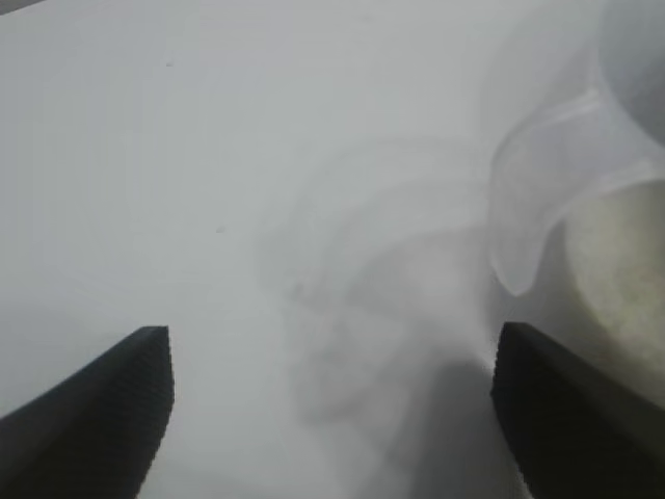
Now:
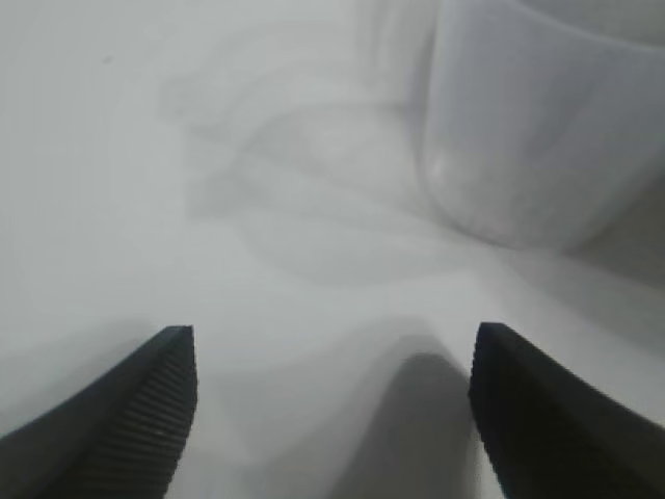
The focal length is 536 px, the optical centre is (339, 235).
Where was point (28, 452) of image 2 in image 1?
on the gripper
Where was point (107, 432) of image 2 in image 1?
on the gripper
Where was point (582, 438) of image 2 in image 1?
on the gripper
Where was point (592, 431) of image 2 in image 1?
on the gripper
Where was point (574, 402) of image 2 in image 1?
on the gripper
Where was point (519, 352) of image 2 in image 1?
on the gripper
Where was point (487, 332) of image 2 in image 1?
on the gripper
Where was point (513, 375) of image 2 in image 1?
on the gripper
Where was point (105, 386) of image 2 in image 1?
on the gripper
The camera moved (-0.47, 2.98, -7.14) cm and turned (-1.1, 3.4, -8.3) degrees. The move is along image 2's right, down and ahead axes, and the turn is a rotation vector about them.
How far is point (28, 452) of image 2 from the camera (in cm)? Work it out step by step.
In image 1: it moves with the camera, so can't triangulate
Depth by eye ≈ 7.2 cm
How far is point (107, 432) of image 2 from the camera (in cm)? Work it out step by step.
In image 1: it moves with the camera, so can't triangulate
Depth by eye ≈ 8.0 cm
